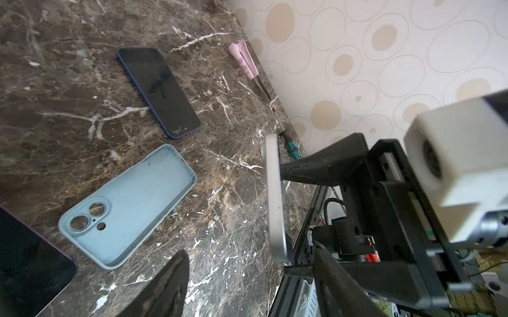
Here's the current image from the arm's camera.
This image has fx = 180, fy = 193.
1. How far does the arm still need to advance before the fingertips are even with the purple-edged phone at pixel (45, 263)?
43 mm
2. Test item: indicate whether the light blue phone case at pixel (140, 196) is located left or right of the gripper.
left
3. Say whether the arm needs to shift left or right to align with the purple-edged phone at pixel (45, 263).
left
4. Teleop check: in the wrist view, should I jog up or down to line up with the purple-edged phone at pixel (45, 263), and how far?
61 mm down
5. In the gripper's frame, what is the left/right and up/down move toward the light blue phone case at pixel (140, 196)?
143 mm left, 57 mm down
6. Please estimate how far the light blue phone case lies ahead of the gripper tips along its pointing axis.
127 mm
